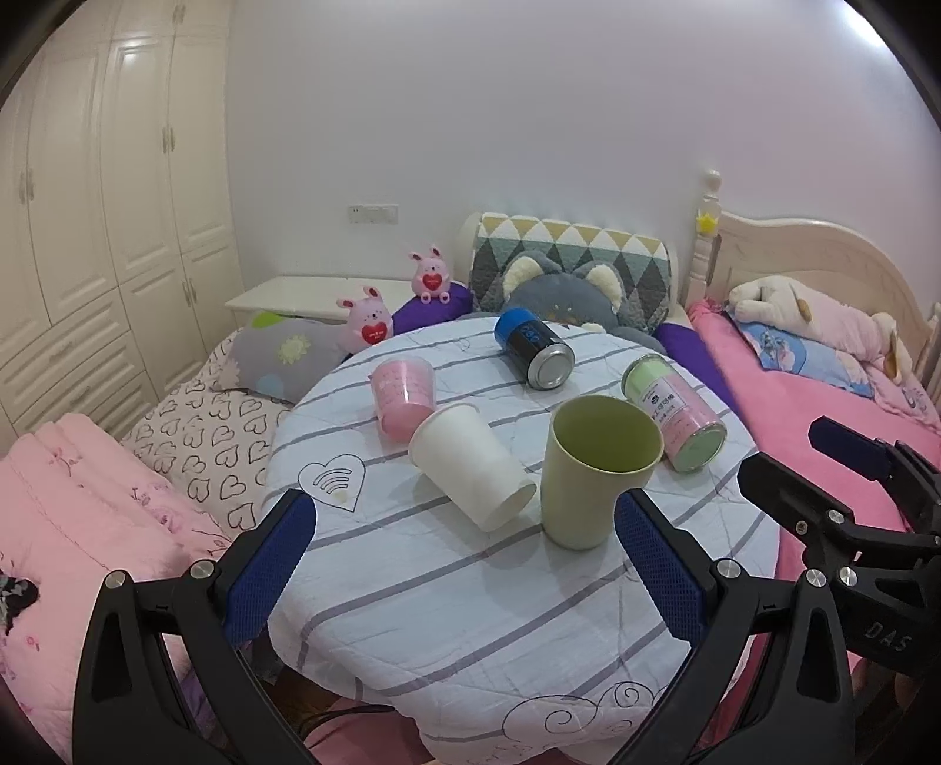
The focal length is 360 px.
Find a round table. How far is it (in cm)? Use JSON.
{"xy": [471, 618], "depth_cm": 20.7}
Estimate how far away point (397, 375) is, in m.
0.35
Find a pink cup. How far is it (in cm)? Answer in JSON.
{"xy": [403, 398], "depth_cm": 32.9}
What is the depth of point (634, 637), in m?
0.18
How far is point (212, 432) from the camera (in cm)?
95.9
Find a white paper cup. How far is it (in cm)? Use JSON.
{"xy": [471, 468], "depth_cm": 25.7}
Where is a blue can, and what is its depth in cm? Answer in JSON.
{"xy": [533, 348], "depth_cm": 41.5}
